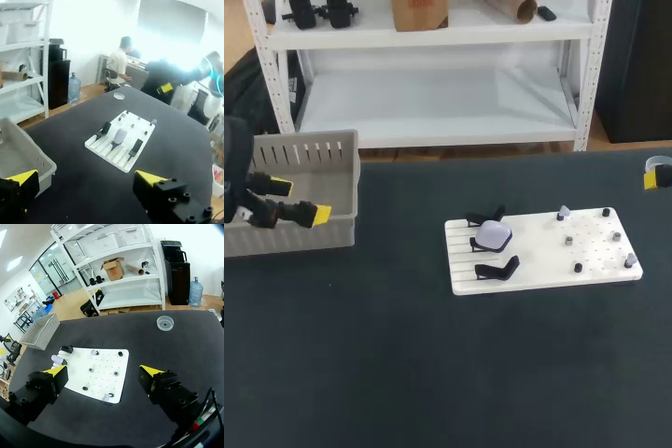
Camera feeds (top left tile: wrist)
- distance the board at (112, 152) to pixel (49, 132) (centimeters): 21.5
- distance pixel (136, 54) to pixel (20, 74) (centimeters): 229.0
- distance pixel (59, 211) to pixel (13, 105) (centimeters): 174.6
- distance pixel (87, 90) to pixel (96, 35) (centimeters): 114.7
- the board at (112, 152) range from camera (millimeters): 376
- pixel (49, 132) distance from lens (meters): 0.397
